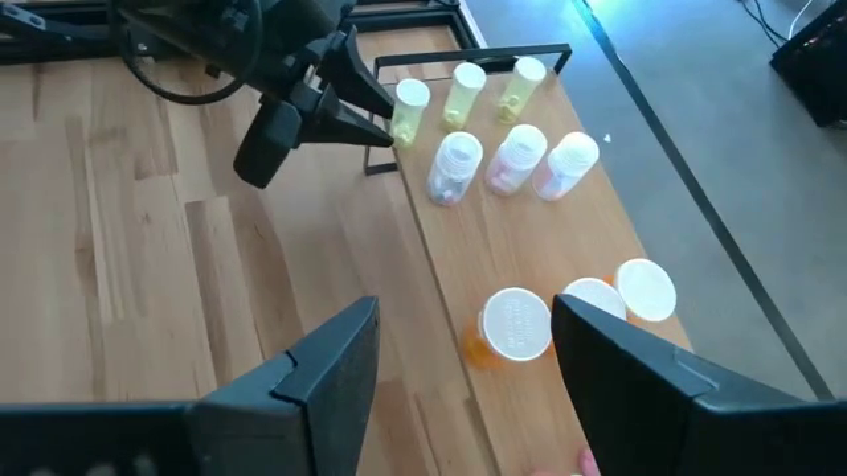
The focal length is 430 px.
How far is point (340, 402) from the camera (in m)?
0.072
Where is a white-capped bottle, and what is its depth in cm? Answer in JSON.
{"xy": [569, 163], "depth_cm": 34.5}
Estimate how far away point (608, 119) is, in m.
1.887
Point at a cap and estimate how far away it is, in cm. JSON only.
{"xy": [516, 312], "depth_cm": 26.6}
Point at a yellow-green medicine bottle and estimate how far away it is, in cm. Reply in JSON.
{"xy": [531, 72], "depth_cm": 36.5}
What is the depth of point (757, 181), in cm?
192.1
